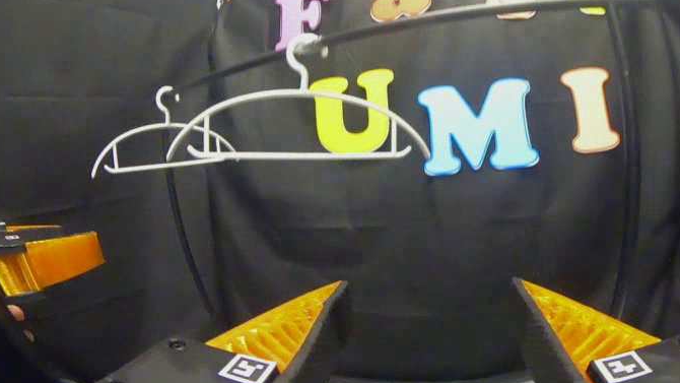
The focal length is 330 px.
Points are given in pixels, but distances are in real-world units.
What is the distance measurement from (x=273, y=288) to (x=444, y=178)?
81.3 centimetres

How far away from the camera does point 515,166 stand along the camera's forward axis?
0.845 m

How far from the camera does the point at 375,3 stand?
96.1cm

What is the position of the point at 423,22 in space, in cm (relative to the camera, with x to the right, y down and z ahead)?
(9.2, -23.2, 33.4)

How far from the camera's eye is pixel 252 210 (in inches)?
47.93

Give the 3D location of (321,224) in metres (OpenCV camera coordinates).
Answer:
(-0.068, 0.128, 1.121)

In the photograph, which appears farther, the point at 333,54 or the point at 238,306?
the point at 238,306

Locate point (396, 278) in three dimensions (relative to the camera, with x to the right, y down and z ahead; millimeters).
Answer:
(175, 337, 1050)

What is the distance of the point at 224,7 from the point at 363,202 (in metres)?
1.127

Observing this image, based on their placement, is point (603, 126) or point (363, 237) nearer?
point (603, 126)

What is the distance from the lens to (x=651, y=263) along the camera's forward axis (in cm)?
67.7

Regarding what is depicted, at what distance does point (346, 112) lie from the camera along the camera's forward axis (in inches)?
41.12

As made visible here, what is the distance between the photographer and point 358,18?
989 millimetres

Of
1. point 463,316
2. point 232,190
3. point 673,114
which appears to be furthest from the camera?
point 232,190

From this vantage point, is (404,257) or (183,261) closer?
(404,257)

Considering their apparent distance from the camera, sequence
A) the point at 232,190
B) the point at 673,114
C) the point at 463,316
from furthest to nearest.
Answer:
1. the point at 232,190
2. the point at 463,316
3. the point at 673,114

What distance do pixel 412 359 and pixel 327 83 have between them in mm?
1210

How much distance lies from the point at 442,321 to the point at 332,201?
1.999 feet

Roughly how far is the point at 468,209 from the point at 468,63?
52.0cm

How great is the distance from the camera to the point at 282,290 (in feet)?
3.996

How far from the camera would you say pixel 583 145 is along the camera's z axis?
0.746 meters

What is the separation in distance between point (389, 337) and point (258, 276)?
0.562m

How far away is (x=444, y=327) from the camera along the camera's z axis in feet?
3.370
